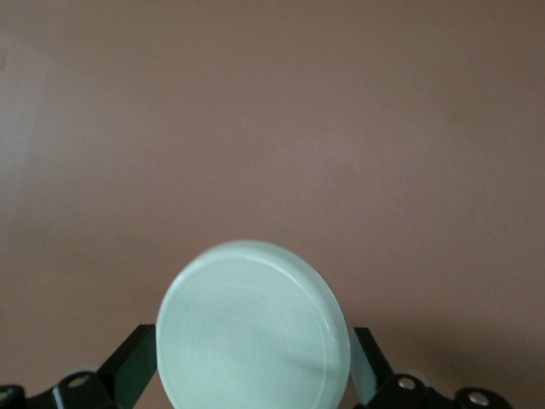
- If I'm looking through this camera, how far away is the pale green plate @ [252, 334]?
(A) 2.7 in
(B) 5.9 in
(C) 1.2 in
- (B)
